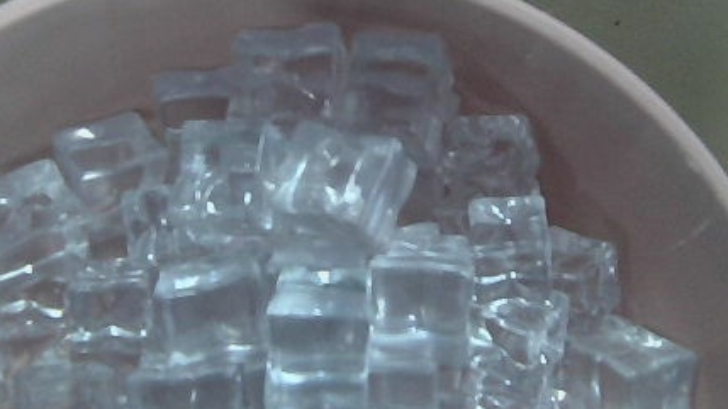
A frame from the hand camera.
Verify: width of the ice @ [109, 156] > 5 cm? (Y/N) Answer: N
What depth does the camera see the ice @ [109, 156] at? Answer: ~18.8 cm
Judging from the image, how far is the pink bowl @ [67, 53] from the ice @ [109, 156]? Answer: ~4.0 cm
